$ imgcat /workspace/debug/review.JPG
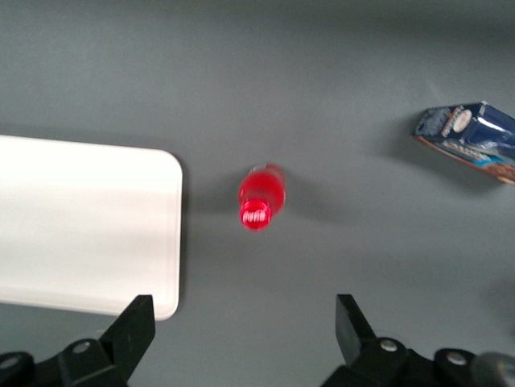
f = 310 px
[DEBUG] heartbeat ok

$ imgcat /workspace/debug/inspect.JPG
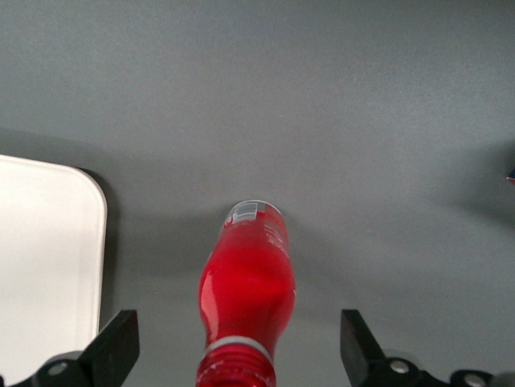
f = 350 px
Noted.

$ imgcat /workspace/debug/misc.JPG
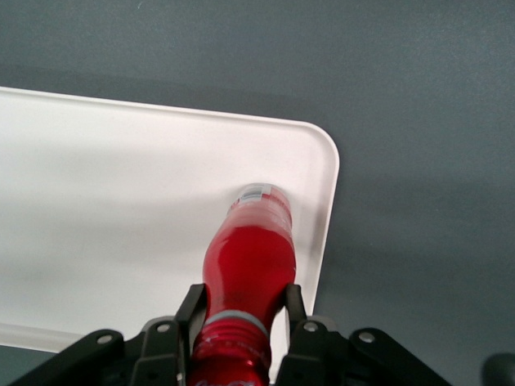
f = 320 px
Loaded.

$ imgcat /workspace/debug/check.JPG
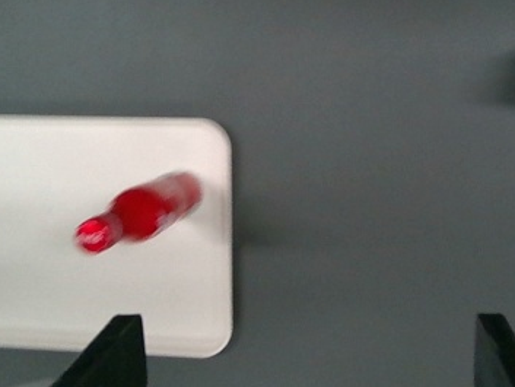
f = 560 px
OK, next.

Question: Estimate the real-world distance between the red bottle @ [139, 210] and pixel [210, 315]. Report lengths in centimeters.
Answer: About 20.2 cm

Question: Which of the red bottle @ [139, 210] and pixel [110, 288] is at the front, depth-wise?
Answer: The red bottle @ [139, 210]

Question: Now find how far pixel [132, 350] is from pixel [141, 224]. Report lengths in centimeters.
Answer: About 37.9 cm

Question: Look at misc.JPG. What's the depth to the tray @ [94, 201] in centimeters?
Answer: About 29.9 cm

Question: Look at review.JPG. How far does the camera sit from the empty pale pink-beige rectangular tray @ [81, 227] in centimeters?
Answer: About 47.8 cm

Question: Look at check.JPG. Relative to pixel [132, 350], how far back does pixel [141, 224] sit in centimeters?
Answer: About 37.3 cm

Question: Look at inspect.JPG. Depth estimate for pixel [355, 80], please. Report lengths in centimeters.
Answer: About 26.9 cm

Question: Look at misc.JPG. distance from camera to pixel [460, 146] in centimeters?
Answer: About 26.5 cm

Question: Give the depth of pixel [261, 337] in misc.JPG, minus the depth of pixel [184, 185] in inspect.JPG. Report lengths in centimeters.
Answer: -17.3 cm

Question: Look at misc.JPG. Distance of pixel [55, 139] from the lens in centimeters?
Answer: About 28.6 cm

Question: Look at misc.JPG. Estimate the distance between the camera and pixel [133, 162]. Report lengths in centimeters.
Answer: About 28.6 cm

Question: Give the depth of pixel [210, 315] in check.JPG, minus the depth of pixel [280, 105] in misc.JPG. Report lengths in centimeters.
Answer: 40.3 cm

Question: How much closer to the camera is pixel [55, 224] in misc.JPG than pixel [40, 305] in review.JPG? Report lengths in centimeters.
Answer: 19.6 cm

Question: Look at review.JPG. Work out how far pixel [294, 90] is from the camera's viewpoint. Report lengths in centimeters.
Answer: About 42.8 cm

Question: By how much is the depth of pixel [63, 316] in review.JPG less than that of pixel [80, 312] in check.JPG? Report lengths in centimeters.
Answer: 19.1 cm

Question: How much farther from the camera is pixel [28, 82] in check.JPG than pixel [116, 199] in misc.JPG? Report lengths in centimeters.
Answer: 37.6 cm

